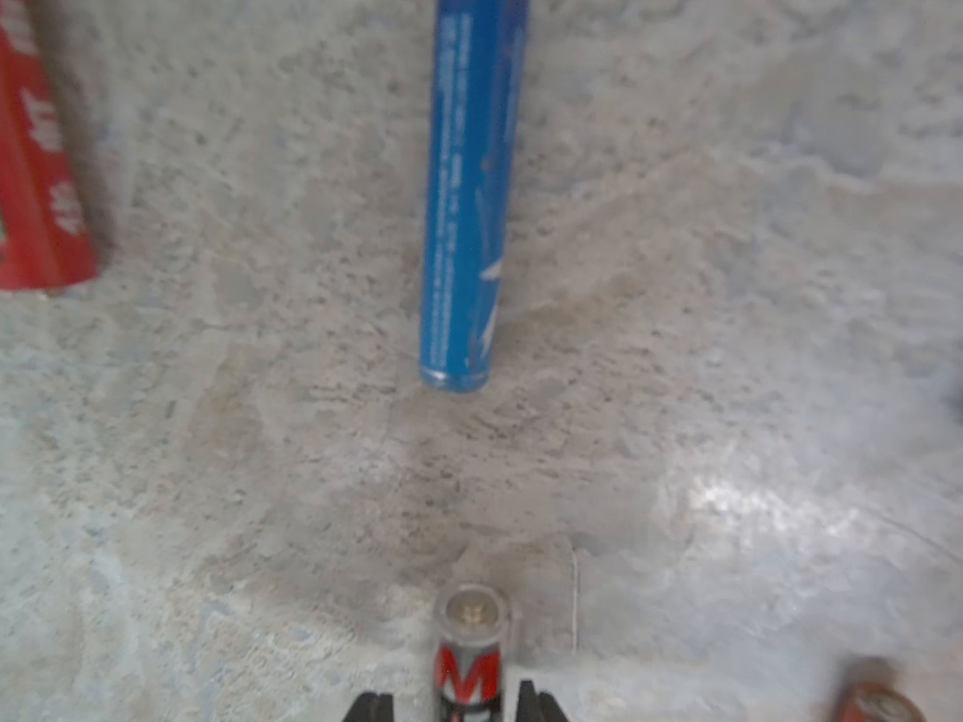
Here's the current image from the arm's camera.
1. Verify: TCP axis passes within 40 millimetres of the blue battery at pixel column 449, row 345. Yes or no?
No
